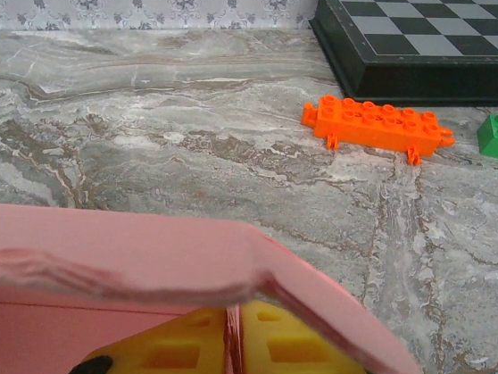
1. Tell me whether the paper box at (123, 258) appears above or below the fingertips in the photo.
The paper box at (123, 258) appears above the fingertips in the photo.
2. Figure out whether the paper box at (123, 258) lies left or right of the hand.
From what I can see, left.
